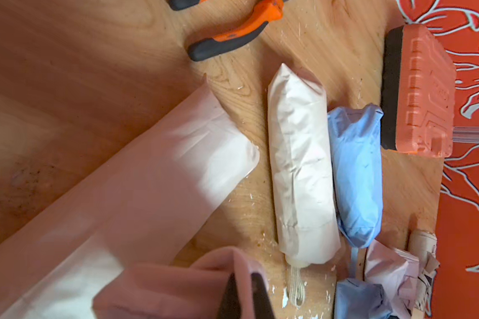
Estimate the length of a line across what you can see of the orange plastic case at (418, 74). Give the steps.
Physical span ~ 18.6 cm
Endpoints: (415, 154), (421, 25)
Span in the image = sqrt((421 - 415)**2 + (154 - 25)**2) = 129 px
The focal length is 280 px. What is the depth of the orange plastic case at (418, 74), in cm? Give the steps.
Distance from the camera = focal length * physical span / span in the image = 280 * 18.6 / 129 = 40.4 cm
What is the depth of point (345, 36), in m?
0.378
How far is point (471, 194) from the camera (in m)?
0.805
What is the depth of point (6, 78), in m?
0.137
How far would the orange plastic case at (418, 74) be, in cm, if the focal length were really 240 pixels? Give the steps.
Distance from the camera = focal length * physical span / span in the image = 240 * 18.6 / 129 = 34.6 cm
